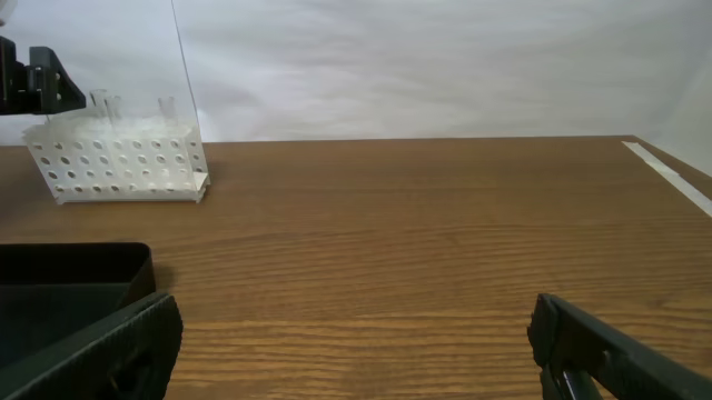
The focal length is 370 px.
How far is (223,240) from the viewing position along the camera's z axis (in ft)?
1.304

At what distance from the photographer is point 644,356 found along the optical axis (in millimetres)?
66

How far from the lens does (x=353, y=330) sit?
0.299 m

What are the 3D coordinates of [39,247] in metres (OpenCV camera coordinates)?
(-0.277, 0.038, 0.318)

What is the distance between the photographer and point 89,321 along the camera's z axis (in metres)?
0.303

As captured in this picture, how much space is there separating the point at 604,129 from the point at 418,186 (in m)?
0.414

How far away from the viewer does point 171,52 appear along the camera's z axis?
1.769ft

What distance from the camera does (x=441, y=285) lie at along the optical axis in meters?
0.344

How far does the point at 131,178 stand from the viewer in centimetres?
44.6

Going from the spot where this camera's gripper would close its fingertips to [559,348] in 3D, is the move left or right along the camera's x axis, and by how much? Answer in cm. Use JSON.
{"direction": "right", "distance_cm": 4.7}

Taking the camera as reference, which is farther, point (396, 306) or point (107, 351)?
point (396, 306)

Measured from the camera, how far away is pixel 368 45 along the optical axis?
55.4 cm

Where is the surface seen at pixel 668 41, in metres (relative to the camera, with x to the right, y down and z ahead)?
(0.503, -0.260, 0.580)

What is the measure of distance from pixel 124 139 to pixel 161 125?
0.044 m

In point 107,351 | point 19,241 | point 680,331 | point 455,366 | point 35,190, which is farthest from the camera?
point 35,190

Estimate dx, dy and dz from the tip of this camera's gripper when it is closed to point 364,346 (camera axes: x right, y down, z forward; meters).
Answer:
(0.008, 0.082, 0.187)

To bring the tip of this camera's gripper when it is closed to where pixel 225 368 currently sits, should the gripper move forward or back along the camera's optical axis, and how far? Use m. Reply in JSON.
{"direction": "forward", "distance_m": 0.169}

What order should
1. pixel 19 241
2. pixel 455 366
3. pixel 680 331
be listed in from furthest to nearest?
pixel 19 241 > pixel 680 331 > pixel 455 366

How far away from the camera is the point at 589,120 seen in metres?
0.645

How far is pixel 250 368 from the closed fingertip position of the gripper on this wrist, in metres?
0.207

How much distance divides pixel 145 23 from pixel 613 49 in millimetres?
718

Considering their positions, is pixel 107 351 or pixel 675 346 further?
pixel 675 346

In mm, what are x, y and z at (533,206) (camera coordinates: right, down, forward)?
(228, 3, 462)

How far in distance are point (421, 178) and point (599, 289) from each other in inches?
9.94

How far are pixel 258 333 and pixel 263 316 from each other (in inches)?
0.72

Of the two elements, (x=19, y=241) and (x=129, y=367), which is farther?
(x=19, y=241)

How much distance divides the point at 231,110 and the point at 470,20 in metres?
0.396
